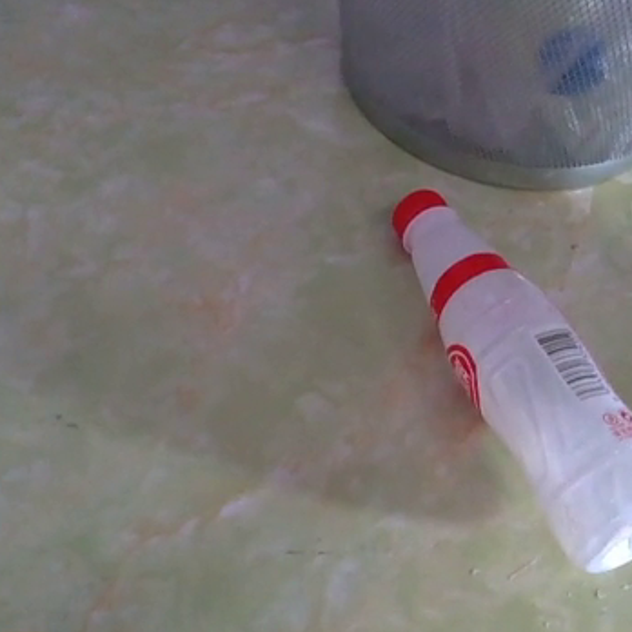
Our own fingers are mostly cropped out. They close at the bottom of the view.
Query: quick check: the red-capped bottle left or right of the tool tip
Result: right
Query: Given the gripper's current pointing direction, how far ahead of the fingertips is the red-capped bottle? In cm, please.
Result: 18.4 centimeters
